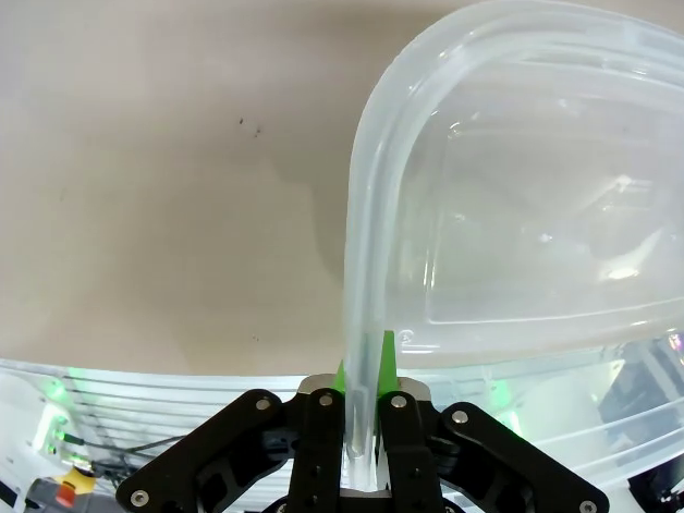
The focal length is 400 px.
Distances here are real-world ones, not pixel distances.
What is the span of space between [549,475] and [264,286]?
16.0cm

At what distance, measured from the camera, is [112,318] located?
21.1 cm

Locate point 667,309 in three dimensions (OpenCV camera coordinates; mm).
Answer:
(243, 39, 222)

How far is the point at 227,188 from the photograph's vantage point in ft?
0.565

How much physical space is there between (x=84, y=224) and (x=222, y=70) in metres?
0.110

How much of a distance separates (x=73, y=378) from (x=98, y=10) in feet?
1.674

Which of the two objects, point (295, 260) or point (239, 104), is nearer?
point (239, 104)

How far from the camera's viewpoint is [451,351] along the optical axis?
0.725 ft

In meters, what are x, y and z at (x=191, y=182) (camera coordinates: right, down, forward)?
(-0.069, -0.034, 0.169)

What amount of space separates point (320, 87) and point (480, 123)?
68 millimetres

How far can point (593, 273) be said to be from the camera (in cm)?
20.0

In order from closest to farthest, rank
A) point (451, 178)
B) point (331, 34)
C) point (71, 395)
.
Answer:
point (331, 34), point (451, 178), point (71, 395)

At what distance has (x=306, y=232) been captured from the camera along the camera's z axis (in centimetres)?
18.7

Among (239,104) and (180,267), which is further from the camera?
(180,267)

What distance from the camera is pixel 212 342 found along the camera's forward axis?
0.223 meters

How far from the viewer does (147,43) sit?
0.134m

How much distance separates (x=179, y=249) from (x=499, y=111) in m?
0.164

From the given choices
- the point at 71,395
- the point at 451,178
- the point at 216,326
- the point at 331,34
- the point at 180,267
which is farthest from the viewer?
the point at 71,395

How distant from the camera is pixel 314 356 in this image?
0.760 ft

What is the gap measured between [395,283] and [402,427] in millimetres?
104

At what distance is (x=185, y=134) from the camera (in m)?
0.157

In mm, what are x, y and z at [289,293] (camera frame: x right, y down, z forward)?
(-28, 19, 205)
